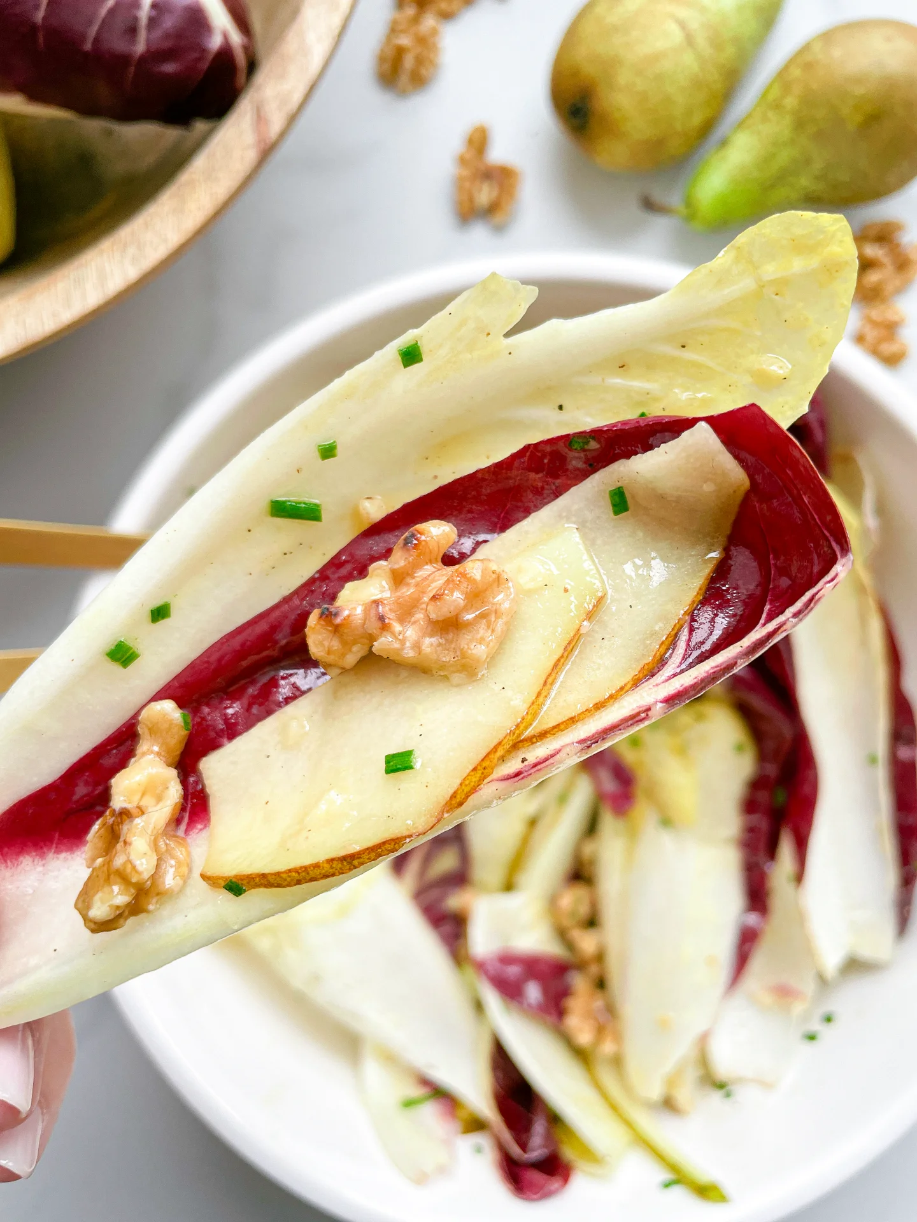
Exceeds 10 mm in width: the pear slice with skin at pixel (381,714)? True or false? true
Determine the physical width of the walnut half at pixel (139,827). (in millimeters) 11 mm
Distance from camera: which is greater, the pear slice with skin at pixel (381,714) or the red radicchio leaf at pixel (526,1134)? the red radicchio leaf
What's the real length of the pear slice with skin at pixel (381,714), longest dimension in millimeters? 62 mm
